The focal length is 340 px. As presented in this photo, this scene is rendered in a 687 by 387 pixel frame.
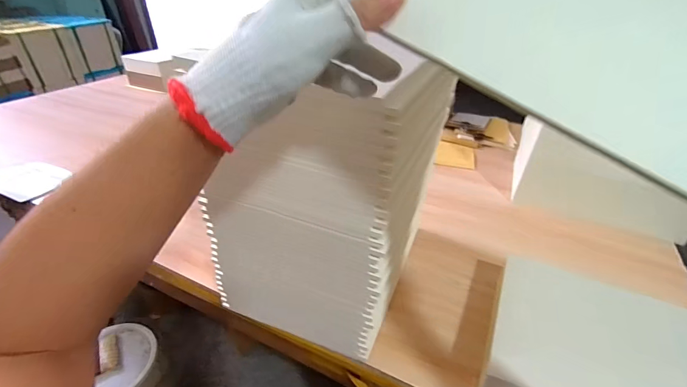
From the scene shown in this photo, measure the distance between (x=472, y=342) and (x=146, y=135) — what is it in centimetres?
56.2

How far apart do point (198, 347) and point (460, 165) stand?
1.284 m

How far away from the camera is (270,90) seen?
0.188 metres

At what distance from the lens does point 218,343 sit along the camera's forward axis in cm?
148.8

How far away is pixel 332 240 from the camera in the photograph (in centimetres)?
42.9

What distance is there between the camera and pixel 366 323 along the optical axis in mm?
483

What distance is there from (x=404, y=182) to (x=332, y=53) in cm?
42.7

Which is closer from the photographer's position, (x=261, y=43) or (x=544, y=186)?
(x=261, y=43)

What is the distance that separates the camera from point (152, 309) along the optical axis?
1.555 meters

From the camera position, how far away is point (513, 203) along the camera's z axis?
914mm

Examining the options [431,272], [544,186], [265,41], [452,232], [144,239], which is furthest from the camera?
[452,232]

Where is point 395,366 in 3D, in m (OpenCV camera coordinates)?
(0.085, 0.281, 0.558)

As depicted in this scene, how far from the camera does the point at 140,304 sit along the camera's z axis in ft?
5.044

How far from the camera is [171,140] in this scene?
19.2 cm

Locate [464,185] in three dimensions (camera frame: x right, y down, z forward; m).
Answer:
(0.356, -0.022, 1.006)

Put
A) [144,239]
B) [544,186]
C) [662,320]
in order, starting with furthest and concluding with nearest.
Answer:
1. [544,186]
2. [662,320]
3. [144,239]

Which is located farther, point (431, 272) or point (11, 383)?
point (431, 272)

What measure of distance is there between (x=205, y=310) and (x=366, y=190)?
663mm

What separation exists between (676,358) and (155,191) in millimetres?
596

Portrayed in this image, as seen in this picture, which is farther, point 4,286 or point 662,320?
point 662,320

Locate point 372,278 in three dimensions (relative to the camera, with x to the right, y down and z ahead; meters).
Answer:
(0.037, 0.108, 0.433)

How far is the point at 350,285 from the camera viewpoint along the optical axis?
0.460m

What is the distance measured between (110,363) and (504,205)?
111.8 centimetres
